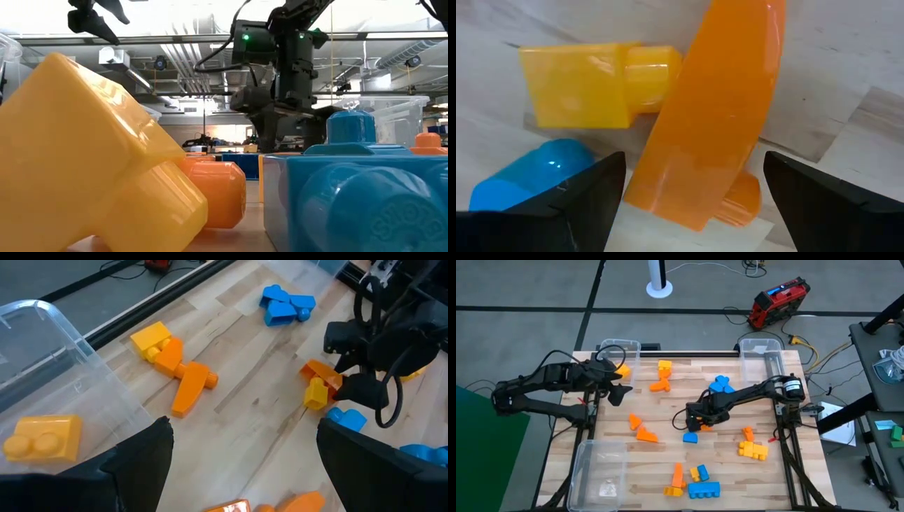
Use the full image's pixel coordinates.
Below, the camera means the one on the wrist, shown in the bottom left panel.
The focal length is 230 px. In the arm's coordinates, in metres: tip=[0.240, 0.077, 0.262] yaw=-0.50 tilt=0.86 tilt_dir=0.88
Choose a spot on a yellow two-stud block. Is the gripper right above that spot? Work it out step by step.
Yellow two-stud block: at (42, 434)
Where the gripper would land: (196, 483)
Gap right in the image ≈ -0.207 m
Gap up in the image ≈ 0.050 m
Image right, in the arm's axes = (cos(yaw), sin(yaw)) = (cos(-0.50), sin(-0.50)) = (0.878, -0.479)
Image up, in the arm's axes = (-sin(yaw), cos(yaw)) = (0.479, 0.878)
Move = gap right × image right + gap up × image up = -0.207 × (0.878, -0.479) + 0.050 × (0.479, 0.878) = (-0.158, 0.143) m
New position = tip + move = (0.240, 0.077) + (-0.158, 0.143) = (0.082, 0.220) m
Length of the move = √((-0.158)² + 0.143²) = 0.213 m
Lined up (within 0.02 m)? 0.213 ≥ 0.02, so no
